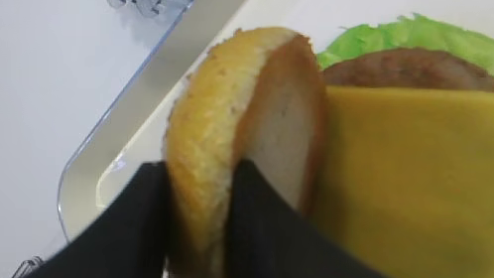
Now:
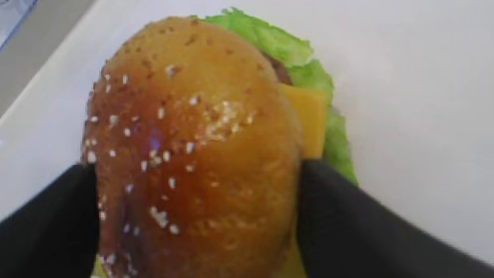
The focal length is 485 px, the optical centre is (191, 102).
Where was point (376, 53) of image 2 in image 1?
out of view
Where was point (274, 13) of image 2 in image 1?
[450, 16]
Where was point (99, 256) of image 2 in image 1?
on the gripper
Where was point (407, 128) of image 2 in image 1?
out of view
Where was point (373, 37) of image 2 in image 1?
out of view
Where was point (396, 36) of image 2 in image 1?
out of view
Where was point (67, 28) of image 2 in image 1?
[209, 38]
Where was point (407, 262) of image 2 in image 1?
on the gripper
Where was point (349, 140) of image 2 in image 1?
out of view
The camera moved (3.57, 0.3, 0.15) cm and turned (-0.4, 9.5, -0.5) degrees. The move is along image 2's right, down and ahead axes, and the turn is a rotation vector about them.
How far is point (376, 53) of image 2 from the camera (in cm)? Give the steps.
Match in image 1: out of view, so can't triangulate
Depth by eye ≈ 18.8 cm
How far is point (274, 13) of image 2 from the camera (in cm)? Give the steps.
Match in image 1: (450, 16)
Lens distortion: small
With the camera's turn undone = (450, 16) rotated by (0.4, -9.5, 0.5) degrees = (355, 20)
Disparity in x = 355 - 274 = 81 px
Pixels from centre = 355 - 191 = 164 px
Depth = (focal length × move right - pixels from centre × move ahead) / disparity = (485 × 3.57 - 164 × 0.15) / 81 = (1731.45 - 24.6) / 81 = 1706.85 / 81 = 21.1 cm
